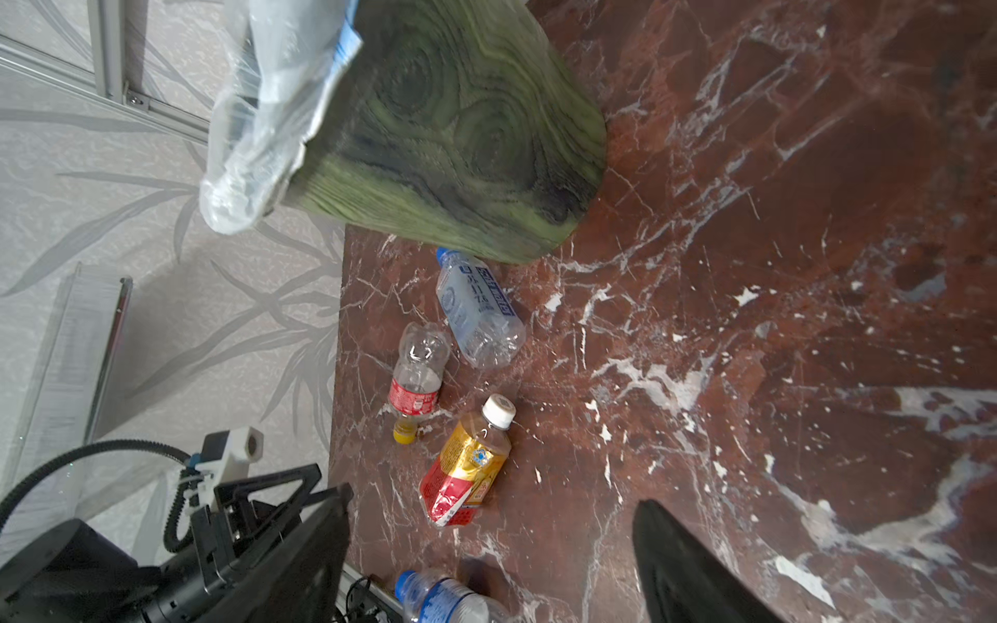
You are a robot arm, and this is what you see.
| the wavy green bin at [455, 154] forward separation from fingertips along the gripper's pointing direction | 184 mm |
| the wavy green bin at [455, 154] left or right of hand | left |
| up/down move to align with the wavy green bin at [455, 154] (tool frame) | up: 72 mm |
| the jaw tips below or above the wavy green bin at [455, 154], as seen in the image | below |
